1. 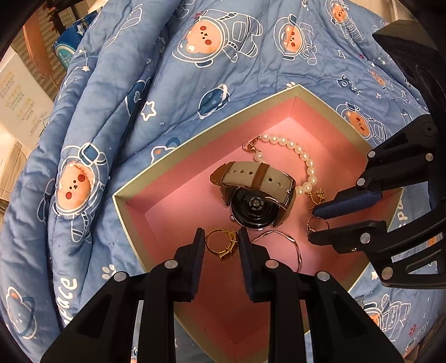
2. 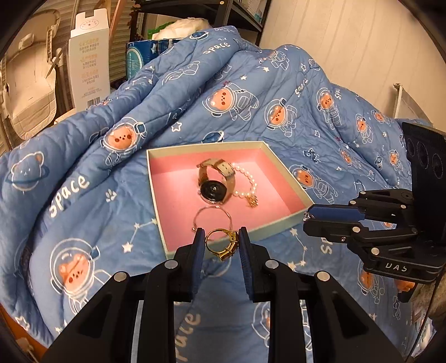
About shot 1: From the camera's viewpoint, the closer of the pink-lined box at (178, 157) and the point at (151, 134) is the pink-lined box at (178, 157).
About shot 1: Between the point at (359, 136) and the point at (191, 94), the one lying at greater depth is the point at (191, 94).
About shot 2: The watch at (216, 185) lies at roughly 25.4cm from the camera.
